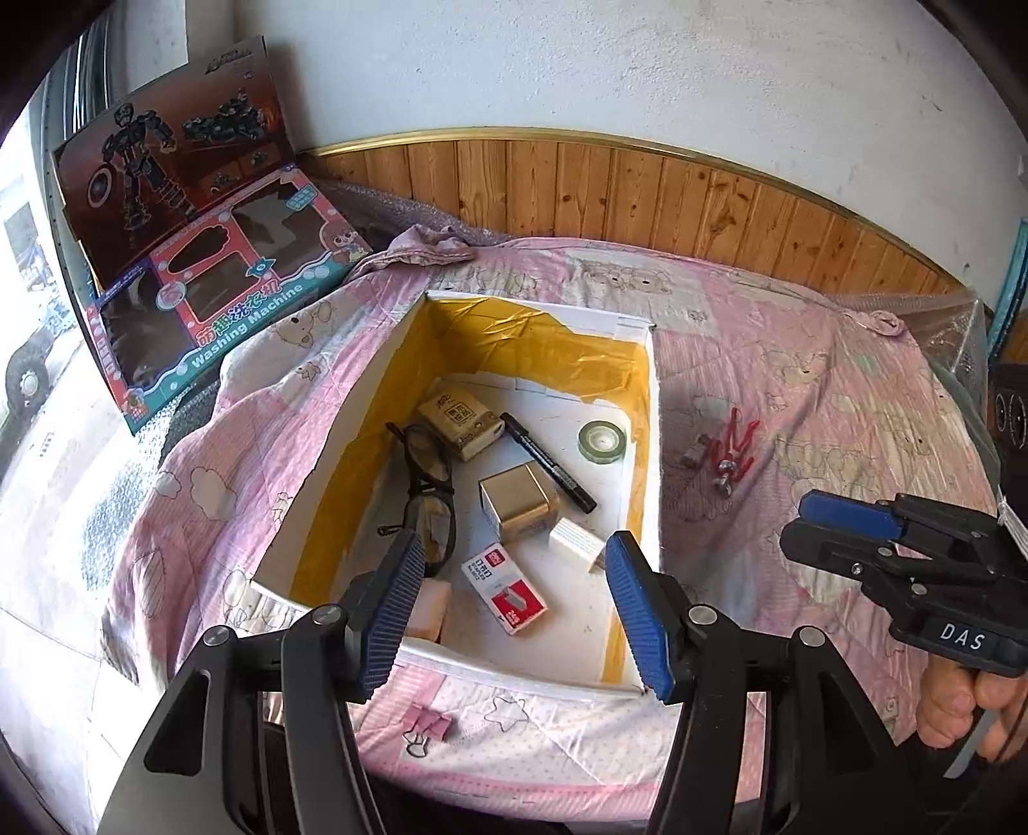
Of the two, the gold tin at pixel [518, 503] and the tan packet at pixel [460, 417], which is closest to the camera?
Going with the gold tin.
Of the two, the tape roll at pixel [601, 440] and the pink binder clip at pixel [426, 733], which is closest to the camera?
Going with the pink binder clip.
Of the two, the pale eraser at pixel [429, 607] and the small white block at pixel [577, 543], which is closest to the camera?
Going with the pale eraser.
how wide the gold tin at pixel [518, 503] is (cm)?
Roughly 5.5 centimeters.
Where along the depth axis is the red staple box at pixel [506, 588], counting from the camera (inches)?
Roughly 11.4 inches from the viewpoint.
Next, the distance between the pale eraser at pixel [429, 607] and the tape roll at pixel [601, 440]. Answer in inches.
Best guess: 9.3 inches.
